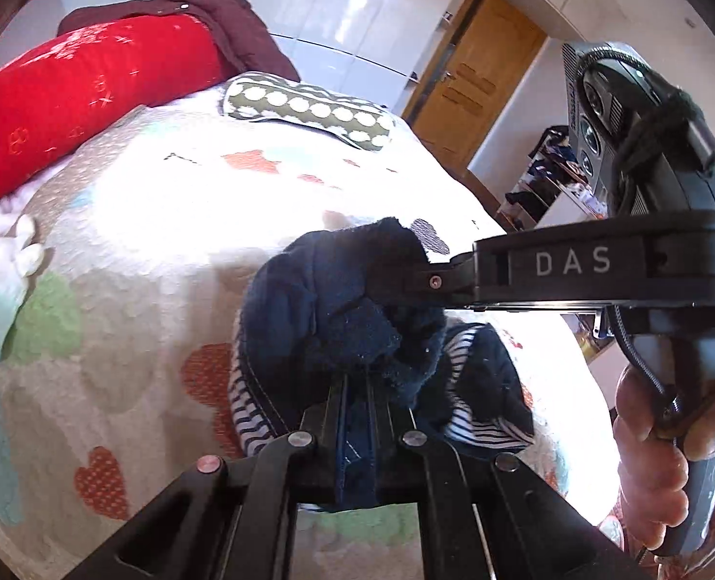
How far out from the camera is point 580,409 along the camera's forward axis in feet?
1.031

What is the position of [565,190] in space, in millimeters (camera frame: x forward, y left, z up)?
(1393, -1240, 611)

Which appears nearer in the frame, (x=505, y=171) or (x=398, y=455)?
(x=398, y=455)

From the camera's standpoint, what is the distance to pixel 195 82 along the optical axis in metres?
0.549

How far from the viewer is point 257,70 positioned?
635 millimetres

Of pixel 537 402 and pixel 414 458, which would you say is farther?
pixel 537 402

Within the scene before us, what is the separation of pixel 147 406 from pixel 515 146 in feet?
10.431

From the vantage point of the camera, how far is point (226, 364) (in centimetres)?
19.5

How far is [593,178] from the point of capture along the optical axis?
112 mm

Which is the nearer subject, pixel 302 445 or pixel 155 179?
pixel 302 445

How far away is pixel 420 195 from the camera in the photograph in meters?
0.551

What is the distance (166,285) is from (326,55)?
203.3cm

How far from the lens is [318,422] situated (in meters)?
0.085

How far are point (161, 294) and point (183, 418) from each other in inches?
4.25

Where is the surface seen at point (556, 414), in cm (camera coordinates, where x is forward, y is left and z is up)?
(28.5, -24.7, -15.2)

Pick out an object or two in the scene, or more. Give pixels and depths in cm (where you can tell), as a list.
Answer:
- maroon garment [223, 21]
- pants [329, 305]: 13.1 cm
- quilted bedspread [165, 227]: 25.6 cm
- wooden door [476, 82]: 220.1 cm

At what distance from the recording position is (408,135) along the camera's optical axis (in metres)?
1.008

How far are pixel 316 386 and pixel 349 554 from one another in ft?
0.413
